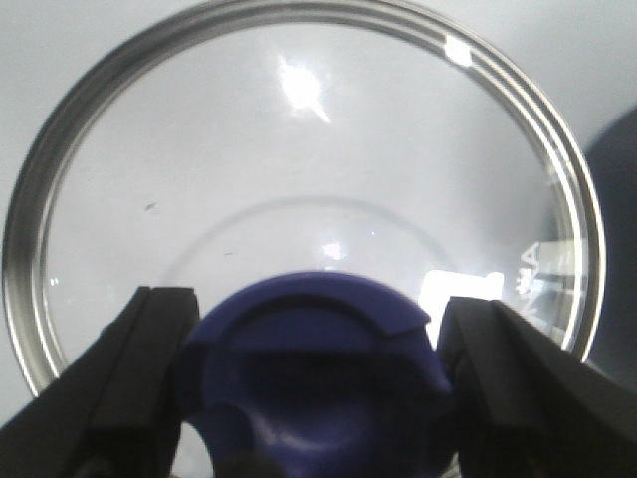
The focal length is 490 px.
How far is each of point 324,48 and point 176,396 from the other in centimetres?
18.5

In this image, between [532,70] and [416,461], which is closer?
[416,461]

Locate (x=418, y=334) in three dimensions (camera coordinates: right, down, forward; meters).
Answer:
(0.018, 0.022, 0.090)

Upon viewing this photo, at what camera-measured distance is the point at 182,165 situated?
23.8cm

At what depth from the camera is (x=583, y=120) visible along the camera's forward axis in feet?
0.791

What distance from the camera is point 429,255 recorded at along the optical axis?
249 millimetres

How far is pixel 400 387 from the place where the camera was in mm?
89

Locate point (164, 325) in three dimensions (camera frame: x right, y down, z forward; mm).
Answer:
(-29, 21, 93)

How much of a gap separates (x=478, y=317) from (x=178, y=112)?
18.0 centimetres

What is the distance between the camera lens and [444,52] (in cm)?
21.3

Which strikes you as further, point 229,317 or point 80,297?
point 80,297

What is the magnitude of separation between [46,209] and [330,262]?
0.128m

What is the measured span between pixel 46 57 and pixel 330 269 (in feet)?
0.550

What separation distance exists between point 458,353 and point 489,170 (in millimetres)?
166

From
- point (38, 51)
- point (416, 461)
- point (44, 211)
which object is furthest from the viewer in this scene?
point (38, 51)

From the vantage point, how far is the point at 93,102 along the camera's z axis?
197 millimetres

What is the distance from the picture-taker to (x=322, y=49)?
9.13 inches

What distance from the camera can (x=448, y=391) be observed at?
8.6 cm

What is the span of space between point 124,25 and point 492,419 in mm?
225

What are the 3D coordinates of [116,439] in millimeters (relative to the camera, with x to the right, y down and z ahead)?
(-30, 33, 73)

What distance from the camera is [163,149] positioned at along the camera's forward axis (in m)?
0.236

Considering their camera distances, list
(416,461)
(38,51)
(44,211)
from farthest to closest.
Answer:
(38,51) → (44,211) → (416,461)
